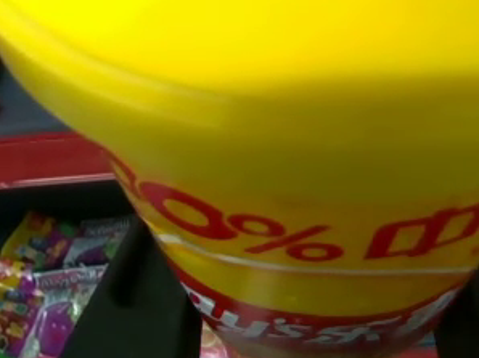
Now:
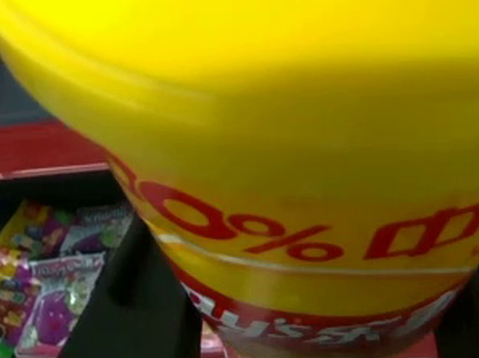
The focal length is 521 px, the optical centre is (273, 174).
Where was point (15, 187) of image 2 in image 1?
[20, 197]
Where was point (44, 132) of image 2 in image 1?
[53, 142]
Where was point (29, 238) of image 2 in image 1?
[33, 249]
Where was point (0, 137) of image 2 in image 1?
[11, 146]
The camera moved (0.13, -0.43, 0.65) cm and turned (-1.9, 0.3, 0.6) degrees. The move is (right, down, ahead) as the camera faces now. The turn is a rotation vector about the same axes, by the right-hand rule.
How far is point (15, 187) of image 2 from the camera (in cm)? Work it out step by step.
Same point in image 1: (20, 197)
Lens distortion: small
With the camera's turn undone = (20, 197) rotated by (1.9, -0.3, -0.6) degrees = (17, 182)
Shift in y = 182 - 187 = -5 px, too small to triangulate
Depth by eye ≈ 84.6 cm
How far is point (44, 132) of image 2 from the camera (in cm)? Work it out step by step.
Same point in image 1: (53, 142)
Lens distortion: small
With the camera's turn undone = (53, 142) rotated by (1.9, -0.3, -0.6) degrees = (49, 127)
Shift in x = 49 - 44 = 5 px, too small to triangulate
Depth by eye ≈ 37.8 cm
